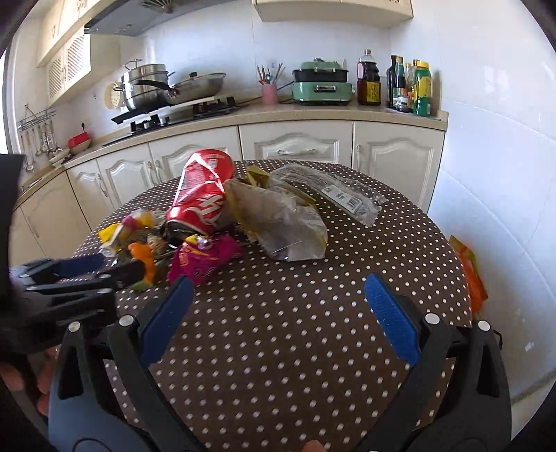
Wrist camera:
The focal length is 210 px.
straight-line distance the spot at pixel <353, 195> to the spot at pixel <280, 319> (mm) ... 185
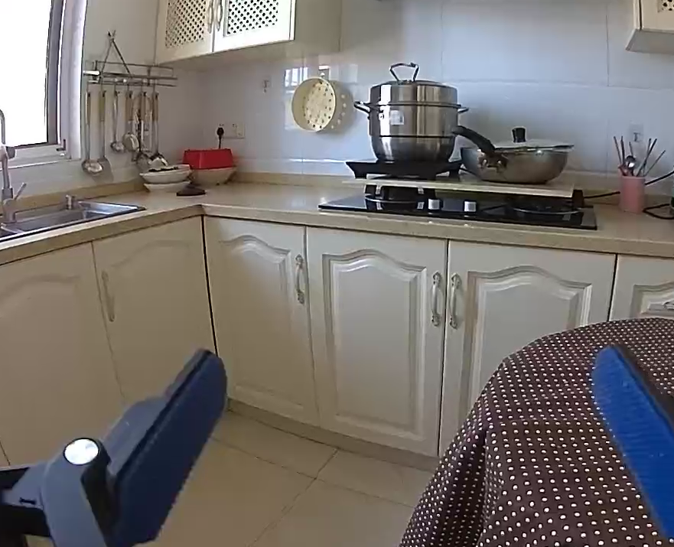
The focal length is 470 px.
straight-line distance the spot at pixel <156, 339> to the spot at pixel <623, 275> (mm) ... 1306
